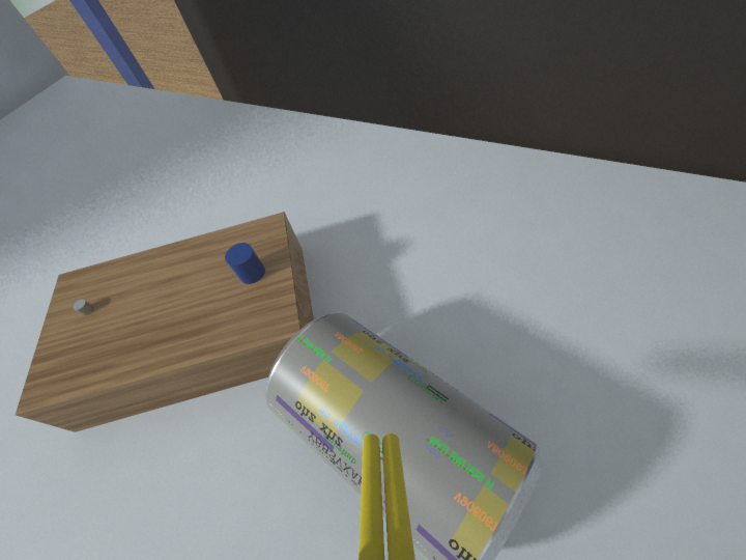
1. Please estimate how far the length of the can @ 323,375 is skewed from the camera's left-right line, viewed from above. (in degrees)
39
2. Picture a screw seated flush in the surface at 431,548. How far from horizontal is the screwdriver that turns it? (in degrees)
31
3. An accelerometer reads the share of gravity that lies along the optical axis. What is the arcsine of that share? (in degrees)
55
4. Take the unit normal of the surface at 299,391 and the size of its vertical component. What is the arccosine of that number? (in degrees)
31
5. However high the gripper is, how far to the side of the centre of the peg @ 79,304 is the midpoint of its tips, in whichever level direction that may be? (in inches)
9
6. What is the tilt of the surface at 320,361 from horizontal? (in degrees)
2
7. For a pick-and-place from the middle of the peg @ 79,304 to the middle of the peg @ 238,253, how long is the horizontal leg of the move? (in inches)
4
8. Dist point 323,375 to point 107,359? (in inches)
6
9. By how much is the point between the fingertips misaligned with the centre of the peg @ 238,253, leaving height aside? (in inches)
6
